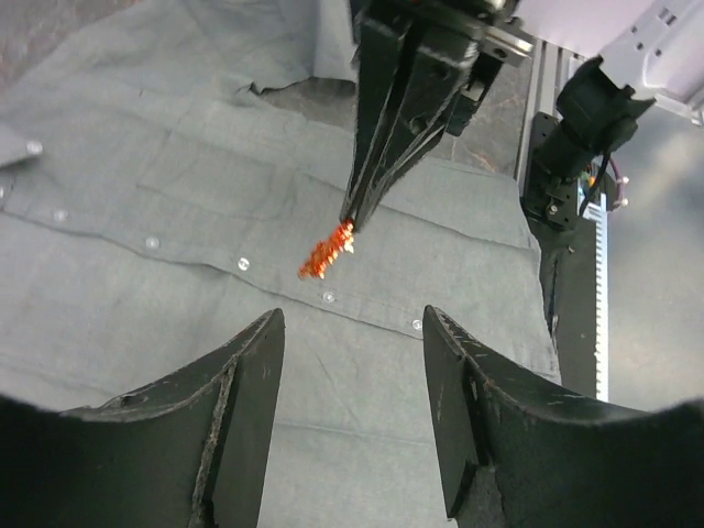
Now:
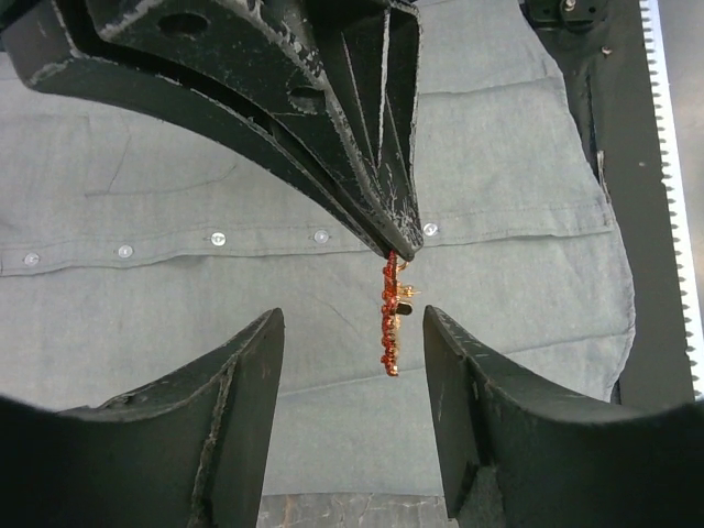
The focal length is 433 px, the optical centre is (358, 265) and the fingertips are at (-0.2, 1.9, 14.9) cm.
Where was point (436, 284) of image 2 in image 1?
[410, 370]
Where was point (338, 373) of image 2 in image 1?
[304, 417]
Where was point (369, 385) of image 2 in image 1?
[329, 436]
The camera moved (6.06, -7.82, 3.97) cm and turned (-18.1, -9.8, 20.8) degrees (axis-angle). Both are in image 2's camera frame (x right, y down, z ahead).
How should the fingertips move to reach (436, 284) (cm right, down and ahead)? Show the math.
Match in image 1: (410, 370)
Lens distortion: small
Without the rotation = (410, 370) rotated by (18.1, 9.8, -20.8) degrees = (495, 196)
Disparity in y = 196 - 284 = -88 px
Pixels from centre = 196 - 265 = -69 px
Depth = (focal length * move down - pixels from centre * move ahead) / disparity = (433 * (-7.82) - (-69) * 3.97) / (-88) = (-3386.06 - (-273.93)) / (-88) = -3112.13 / (-88) = 35.4 cm
Right of the camera = (x - centre x) * depth / focal length = (436 - 358) * 35.4 / 433 = 6.4 cm
Down from the camera = (y - centre y) * depth / focal length = (284 - 265) * 35.4 / 433 = 1.6 cm
From the fingertips = (right, down, depth) - fingertips = (6.4, 1.6, 35.4) - (-0.2, 1.9, 14.9) = (6.6, -0.3, 20.5) cm
Would the fingertips close on that exact spot? no
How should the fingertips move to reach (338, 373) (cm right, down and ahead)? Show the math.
Match in image 1: (304, 417)
Lens distortion: small
Without the rotation = (304, 417) rotated by (18.1, 9.8, -20.8) degrees = (409, 273)
Disparity in y = 273 - 373 = -100 px
Pixels from centre = 273 - 265 = 8 px
Depth = (focal length * move down - pixels from centre * move ahead) / disparity = (433 * (-7.82) - 8 * 3.97) / (-100) = (-3386.06 - 31.76) / (-100) = -3417.82 / (-100) = 34.2 cm
Right of the camera = (x - centre x) * depth / focal length = (338 - 358) * 34.2 / 433 = -1.6 cm
Down from the camera = (y - centre y) * depth / focal length = (373 - 265) * 34.2 / 433 = 8.5 cm
From the fingertips = (right, down, depth) - fingertips = (-1.6, 8.5, 34.2) - (-0.2, 1.9, 14.9) = (-1.4, 6.6, 19.3) cm
Would the fingertips close on that exact spot? no
